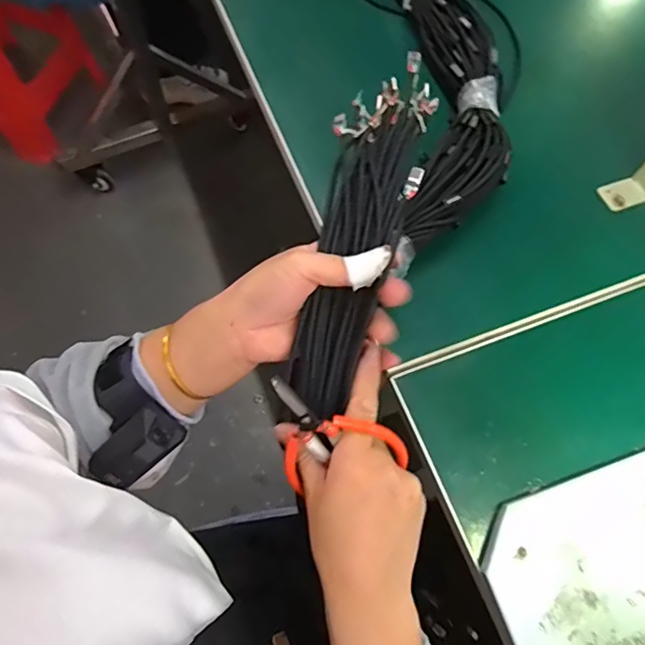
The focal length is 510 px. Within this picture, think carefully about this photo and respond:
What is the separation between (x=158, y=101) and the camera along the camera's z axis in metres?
1.38

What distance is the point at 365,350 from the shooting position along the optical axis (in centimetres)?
33.3

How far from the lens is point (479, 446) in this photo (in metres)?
0.41

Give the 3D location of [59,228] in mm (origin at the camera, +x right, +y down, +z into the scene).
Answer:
(-751, -267, 1452)

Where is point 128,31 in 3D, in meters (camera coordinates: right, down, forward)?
(-0.542, -0.811, 1.417)

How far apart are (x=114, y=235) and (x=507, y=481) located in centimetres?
136.3

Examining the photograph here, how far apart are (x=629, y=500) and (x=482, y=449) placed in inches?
4.34

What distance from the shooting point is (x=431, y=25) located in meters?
0.56

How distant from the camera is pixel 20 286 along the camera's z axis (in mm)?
1478

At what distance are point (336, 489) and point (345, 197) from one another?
0.19 m

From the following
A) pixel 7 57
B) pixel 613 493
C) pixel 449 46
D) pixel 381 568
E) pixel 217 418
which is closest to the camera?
pixel 381 568

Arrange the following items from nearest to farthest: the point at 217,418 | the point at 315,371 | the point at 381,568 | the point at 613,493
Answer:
the point at 381,568 → the point at 315,371 → the point at 613,493 → the point at 217,418

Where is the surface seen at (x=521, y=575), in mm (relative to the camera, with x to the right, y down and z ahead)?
(140, 178, 357)

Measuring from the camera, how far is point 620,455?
39.8cm

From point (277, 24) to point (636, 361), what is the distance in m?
0.71

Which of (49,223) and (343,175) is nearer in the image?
(343,175)

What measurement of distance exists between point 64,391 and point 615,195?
20.66 inches

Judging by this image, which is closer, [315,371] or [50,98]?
[315,371]

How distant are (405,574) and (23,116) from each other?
1.53 metres

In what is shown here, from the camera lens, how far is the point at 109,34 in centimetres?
159.3

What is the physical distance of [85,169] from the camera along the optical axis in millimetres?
1294

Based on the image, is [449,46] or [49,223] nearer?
[449,46]

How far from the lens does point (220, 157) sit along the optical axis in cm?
153.3
